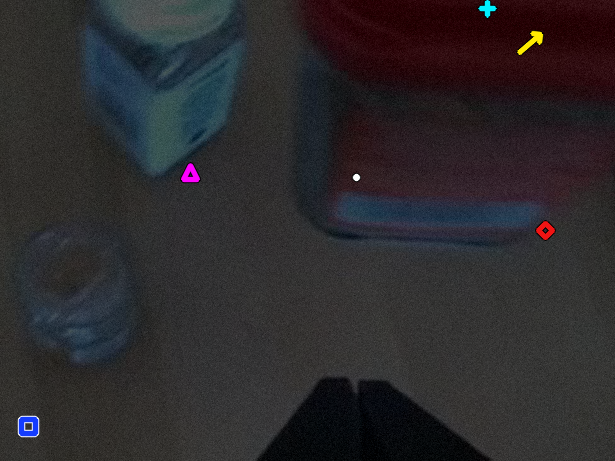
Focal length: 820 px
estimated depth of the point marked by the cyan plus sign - 77 mm.
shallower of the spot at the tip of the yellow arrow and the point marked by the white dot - The spot at the tip of the yellow arrow.
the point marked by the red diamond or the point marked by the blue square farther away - The point marked by the red diamond.
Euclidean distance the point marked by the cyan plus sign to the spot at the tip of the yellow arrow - 6 mm.
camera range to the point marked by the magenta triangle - 341 mm.
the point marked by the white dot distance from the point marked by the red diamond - 277 mm.
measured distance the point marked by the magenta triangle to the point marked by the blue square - 120 mm.
